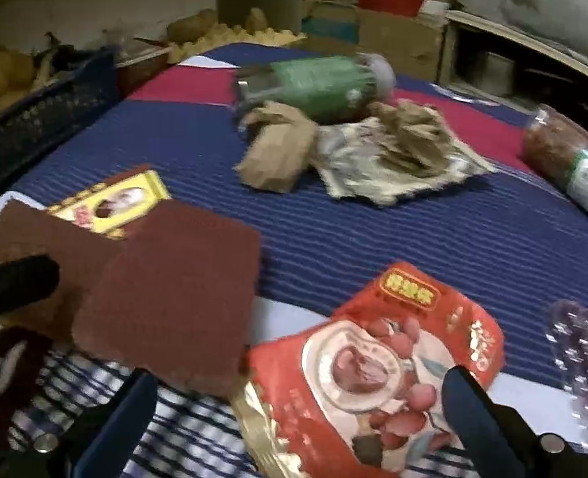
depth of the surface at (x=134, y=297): 12.7 cm
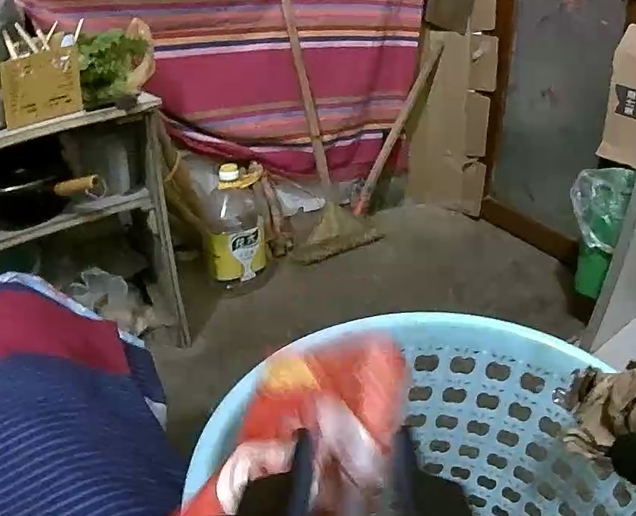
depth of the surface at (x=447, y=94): 163.6 cm
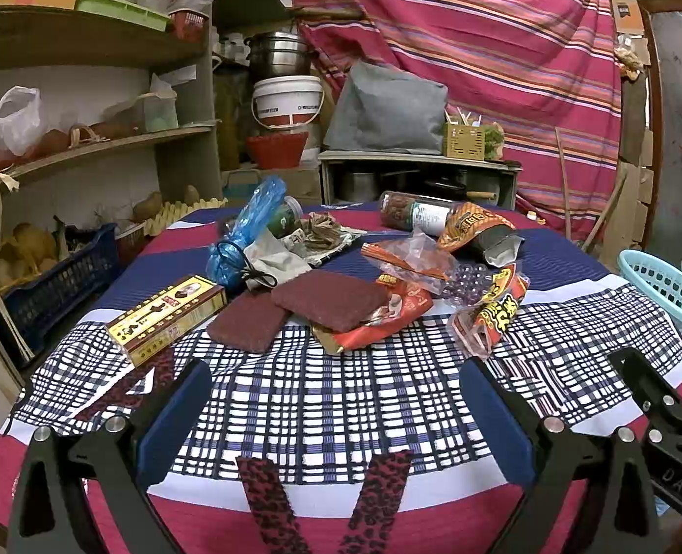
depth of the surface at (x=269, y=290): 29.3 cm
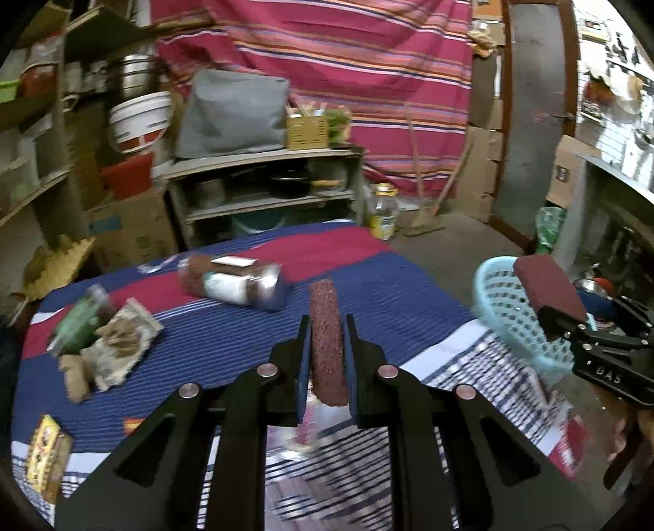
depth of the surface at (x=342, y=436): 18.8 cm
